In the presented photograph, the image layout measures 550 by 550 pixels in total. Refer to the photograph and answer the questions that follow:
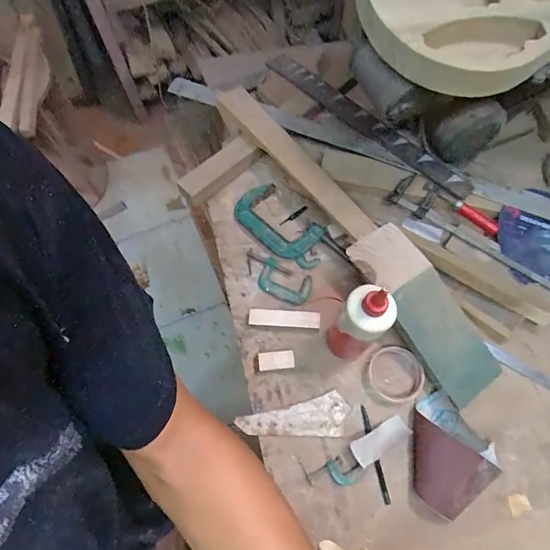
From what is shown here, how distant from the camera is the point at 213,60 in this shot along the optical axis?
140.5 cm

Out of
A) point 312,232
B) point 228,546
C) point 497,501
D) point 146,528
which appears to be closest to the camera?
point 228,546

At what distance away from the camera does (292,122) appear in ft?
2.605

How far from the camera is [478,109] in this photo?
0.692 meters

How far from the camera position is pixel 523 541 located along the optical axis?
1.863 ft

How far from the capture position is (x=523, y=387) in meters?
0.656

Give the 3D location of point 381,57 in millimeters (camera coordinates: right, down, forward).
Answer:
(146, -300, 553)

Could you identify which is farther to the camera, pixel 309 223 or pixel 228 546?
pixel 309 223

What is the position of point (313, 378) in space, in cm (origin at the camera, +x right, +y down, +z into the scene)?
(6.4, 17.1, 66.0)

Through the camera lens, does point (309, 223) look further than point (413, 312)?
Yes

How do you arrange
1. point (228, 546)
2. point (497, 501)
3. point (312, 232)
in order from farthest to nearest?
point (312, 232)
point (497, 501)
point (228, 546)

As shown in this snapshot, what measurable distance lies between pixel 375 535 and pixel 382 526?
16mm

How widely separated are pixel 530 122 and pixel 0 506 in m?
0.998

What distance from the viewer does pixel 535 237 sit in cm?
74.2

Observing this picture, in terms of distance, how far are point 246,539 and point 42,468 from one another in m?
0.158

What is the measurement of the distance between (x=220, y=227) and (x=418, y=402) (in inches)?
17.95

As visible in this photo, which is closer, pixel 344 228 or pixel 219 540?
pixel 219 540

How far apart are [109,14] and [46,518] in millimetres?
1435

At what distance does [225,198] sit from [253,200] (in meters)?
0.058

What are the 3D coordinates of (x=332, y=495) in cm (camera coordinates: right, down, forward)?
(8.5, 32.4, 58.8)

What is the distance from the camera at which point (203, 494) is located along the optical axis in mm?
308

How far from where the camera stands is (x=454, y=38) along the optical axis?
0.545 meters

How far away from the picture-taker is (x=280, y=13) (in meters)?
1.436
